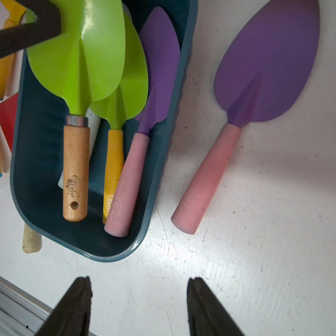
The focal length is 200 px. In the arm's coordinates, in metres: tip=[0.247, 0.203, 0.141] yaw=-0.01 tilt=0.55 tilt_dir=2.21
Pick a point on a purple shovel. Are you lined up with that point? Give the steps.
Purple shovel: pixel (264, 70)
Going straight down, the gripper lands at: (179, 231)
Gap right in the picture ≈ 0.070 m
Gap up in the picture ≈ 0.139 m
Picture right, in the arm's axes = (cos(yaw), sin(yaw)) = (cos(-0.01), sin(-0.01)) = (1.000, -0.010)
Picture up, in the arm's axes = (-sin(yaw), cos(yaw)) = (0.010, 1.000)
Move = gap right × picture right + gap up × picture up = 0.070 × (1.000, -0.010) + 0.139 × (0.010, 1.000) = (0.071, 0.138) m
Target = tip + move = (0.247, 0.203) + (0.071, 0.138) = (0.318, 0.341) m
Length of the move = √(0.071² + 0.138²) = 0.155 m
Lined up (within 0.02 m)? 0.155 ≥ 0.02, so no
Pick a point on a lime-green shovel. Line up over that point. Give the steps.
Lime-green shovel: pixel (84, 54)
Going straight down, the gripper lands at: (179, 231)
Gap right in the picture ≈ -0.075 m
Gap up in the picture ≈ 0.143 m
Picture right, in the arm's axes = (cos(yaw), sin(yaw)) = (cos(-0.01), sin(-0.01)) = (1.000, -0.010)
Picture up, in the arm's axes = (-sin(yaw), cos(yaw)) = (0.010, 1.000)
Move = gap right × picture right + gap up × picture up = -0.075 × (1.000, -0.010) + 0.143 × (0.010, 1.000) = (-0.074, 0.144) m
Target = tip + move = (0.247, 0.203) + (-0.074, 0.144) = (0.173, 0.347) m
Length of the move = √((-0.074)² + 0.144²) = 0.162 m
Lined up to begin with (within 0.02 m)? 0.162 ≥ 0.02, so no
